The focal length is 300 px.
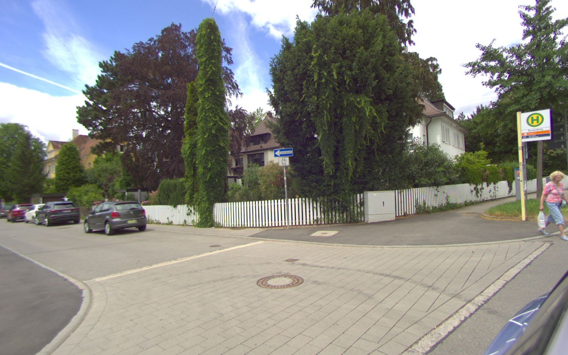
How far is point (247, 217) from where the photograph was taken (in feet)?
40.6

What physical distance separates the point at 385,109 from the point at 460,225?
4.29 m

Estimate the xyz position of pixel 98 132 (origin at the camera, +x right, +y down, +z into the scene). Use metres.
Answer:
(-23.44, -5.55, 37.22)

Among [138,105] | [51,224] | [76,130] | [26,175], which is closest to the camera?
[51,224]

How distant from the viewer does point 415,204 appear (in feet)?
39.9

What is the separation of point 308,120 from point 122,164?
27.0m

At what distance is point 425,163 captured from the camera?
1390cm

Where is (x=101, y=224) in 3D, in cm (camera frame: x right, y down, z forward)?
(-860, 211, 1385)

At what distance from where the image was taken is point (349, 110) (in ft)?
33.0

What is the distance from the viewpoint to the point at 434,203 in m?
12.9

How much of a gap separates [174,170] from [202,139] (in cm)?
1597

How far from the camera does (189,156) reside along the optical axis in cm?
1397

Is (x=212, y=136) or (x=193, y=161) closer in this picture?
(x=212, y=136)

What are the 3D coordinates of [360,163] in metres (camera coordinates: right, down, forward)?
(2.78, -0.51, 10.81)

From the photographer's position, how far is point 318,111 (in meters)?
10.0

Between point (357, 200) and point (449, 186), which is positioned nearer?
point (357, 200)

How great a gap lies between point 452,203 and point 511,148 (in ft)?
89.1

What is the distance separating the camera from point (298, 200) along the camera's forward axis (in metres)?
11.5

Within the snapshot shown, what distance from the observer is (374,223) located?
10463 millimetres

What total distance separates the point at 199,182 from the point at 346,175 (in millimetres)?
6840

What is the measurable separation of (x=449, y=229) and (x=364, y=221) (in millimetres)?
3083

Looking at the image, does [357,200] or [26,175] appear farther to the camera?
[26,175]

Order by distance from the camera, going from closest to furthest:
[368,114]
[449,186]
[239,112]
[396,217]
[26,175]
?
[368,114] < [396,217] < [449,186] < [239,112] < [26,175]
